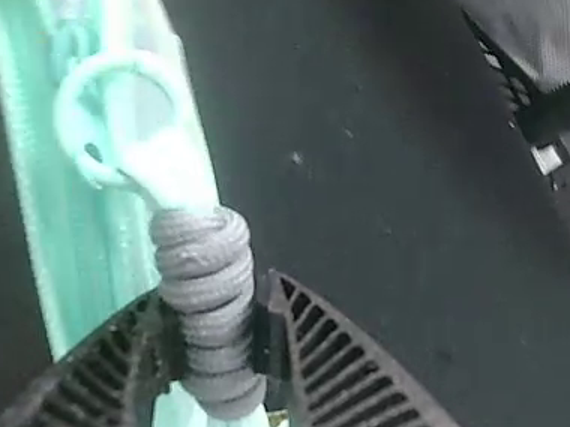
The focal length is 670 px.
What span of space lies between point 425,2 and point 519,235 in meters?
0.157

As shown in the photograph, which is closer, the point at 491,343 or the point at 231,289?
the point at 231,289

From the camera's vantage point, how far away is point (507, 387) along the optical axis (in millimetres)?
368

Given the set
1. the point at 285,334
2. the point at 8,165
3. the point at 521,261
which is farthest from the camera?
the point at 521,261

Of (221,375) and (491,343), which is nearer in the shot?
(221,375)

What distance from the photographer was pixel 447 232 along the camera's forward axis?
0.380 meters

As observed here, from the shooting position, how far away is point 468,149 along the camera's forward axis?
0.407 m

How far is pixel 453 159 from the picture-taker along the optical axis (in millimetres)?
399

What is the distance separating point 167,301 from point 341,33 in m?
0.290

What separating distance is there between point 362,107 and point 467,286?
117 millimetres

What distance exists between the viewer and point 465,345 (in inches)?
14.30

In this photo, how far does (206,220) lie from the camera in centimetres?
12.7

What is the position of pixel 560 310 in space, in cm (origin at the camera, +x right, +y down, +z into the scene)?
(16.5, 5.8, 40.3)

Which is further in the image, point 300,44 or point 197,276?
point 300,44

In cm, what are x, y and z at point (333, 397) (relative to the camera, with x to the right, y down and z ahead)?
(0.7, 2.8, 10.3)

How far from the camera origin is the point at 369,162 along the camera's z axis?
37.0cm

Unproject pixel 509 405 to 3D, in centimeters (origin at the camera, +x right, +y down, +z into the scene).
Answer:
(12.2, 10.4, 36.5)

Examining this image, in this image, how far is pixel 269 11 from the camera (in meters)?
0.368

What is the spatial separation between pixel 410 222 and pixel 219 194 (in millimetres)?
112

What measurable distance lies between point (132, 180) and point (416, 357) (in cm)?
25.0

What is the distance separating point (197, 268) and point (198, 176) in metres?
0.019

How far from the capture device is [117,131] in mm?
135

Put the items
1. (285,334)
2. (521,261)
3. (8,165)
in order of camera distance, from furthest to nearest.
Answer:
(521,261), (8,165), (285,334)
